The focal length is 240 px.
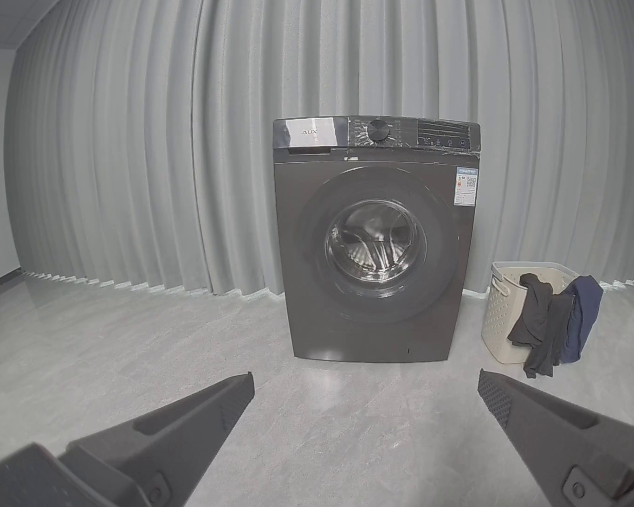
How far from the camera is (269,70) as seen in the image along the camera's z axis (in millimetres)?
1041

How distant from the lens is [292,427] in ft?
2.05

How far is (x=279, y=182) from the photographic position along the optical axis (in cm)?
69.0

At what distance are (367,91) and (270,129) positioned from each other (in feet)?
1.68

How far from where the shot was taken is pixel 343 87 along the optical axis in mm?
987

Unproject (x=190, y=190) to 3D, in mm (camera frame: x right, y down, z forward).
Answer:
(-710, -346, 1282)

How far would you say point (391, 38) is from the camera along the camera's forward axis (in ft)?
2.88

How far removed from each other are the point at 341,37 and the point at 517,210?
1275 millimetres

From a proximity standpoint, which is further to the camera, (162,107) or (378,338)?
(162,107)

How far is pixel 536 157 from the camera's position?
37.41 inches

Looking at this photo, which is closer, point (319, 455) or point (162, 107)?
point (319, 455)

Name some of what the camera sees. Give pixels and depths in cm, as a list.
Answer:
- machine (375, 238): 71.4 cm

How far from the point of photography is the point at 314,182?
2.186ft

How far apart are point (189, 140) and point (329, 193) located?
3.298 feet

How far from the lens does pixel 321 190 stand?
2.116 feet

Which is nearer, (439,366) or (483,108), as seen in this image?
(439,366)

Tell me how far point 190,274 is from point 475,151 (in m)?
1.57

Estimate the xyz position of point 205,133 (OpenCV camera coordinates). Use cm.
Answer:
(-61.0, -62.7, 117.9)
